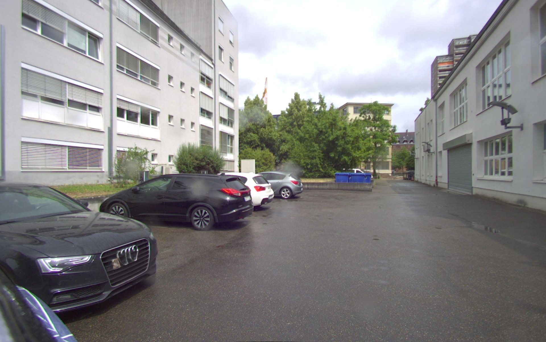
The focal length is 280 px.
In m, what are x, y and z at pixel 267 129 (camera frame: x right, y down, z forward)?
(-0.16, -6.03, 43.62)

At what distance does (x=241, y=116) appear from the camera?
4625cm

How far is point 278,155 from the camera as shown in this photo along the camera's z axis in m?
46.7

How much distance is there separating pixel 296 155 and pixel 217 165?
12.3 meters

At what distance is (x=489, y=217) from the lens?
8.74 metres

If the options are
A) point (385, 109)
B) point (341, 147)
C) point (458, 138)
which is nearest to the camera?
point (458, 138)

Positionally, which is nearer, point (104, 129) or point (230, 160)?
point (104, 129)

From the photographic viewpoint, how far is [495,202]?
1279 centimetres

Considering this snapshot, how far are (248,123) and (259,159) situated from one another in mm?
15686

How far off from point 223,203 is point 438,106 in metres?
27.3

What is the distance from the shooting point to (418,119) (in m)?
39.5

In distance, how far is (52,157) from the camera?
13.3m

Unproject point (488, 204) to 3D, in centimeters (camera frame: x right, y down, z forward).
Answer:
(937, 140, 1207)

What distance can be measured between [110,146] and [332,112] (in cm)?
2247

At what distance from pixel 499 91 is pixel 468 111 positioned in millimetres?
5817

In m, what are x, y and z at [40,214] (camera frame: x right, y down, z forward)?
(-3.74, 0.71, 4.66)

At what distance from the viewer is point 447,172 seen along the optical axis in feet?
78.9

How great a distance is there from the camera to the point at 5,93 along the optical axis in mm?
11351

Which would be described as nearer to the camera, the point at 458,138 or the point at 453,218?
the point at 453,218

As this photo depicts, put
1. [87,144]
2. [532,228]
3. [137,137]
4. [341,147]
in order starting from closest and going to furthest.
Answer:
[532,228] → [87,144] → [137,137] → [341,147]

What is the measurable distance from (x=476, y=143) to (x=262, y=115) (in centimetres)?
3157

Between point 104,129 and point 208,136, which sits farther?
point 208,136

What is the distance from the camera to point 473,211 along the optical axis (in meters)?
10.0
